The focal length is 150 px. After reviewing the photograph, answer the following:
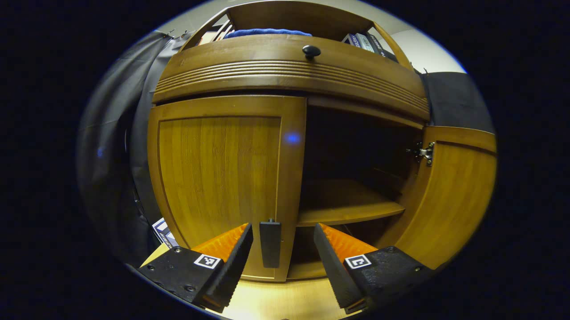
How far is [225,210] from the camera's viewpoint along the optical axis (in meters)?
0.201

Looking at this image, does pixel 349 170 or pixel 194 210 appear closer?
pixel 194 210

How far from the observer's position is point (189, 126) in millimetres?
166

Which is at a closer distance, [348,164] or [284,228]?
[284,228]

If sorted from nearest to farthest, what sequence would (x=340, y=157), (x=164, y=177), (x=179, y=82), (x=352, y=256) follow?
(x=352, y=256) → (x=179, y=82) → (x=164, y=177) → (x=340, y=157)

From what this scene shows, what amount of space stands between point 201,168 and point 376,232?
0.479m

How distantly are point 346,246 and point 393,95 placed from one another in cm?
24.5

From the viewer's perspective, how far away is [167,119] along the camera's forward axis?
0.158m

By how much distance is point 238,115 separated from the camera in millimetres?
168

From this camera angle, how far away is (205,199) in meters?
0.194

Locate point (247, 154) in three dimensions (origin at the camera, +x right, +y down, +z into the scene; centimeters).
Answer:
(-5.0, -0.9, 18.4)

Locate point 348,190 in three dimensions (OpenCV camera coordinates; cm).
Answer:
(17.3, 9.4, 36.1)

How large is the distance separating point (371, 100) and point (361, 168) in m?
0.365

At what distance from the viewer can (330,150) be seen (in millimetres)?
490

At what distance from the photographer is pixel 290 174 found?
0.637 ft

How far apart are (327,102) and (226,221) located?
0.258 m

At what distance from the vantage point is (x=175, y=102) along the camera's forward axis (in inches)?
5.97

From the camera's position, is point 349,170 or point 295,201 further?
point 349,170

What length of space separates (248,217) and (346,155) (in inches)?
16.35

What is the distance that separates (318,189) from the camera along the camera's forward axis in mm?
377

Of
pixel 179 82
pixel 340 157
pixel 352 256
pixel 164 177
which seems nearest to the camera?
pixel 352 256

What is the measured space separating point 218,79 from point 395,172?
419 millimetres

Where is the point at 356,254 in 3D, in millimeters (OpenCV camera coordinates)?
(52, 77, 73)
